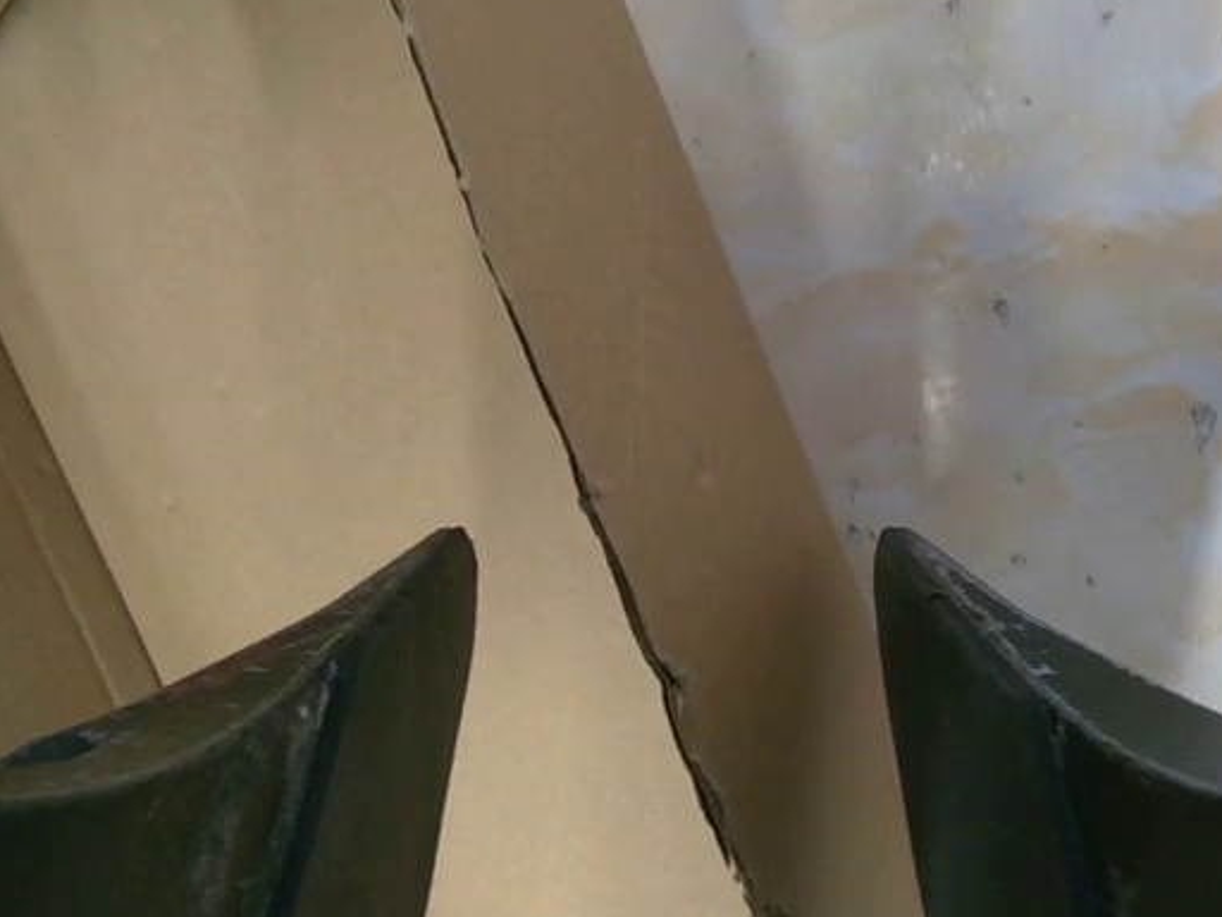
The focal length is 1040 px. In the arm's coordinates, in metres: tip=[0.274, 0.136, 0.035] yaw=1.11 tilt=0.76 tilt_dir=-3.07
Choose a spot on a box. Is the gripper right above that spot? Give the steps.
Box: at (249, 294)
Where the gripper would land: (736, 506)
Gap right in the image ≈ -0.104 m
Gap up in the image ≈ 0.029 m
Image right, in the arm's axes = (cos(yaw), sin(yaw)) = (cos(1.11), sin(1.11)) = (0.445, 0.896)
Image up, in the arm's axes = (-sin(yaw), cos(yaw)) = (-0.896, 0.445)
Move = gap right × image right + gap up × image up = -0.104 × (0.445, 0.896) + 0.029 × (-0.896, 0.445) = (-0.072, -0.080) m
Target = tip + move = (0.274, 0.136) + (-0.072, -0.080) = (0.202, 0.056) m
Distance to move = √((-0.072)² + (-0.080)²) = 0.108 m
Lined up (within 0.02 m)? 0.108 ≥ 0.02, so no
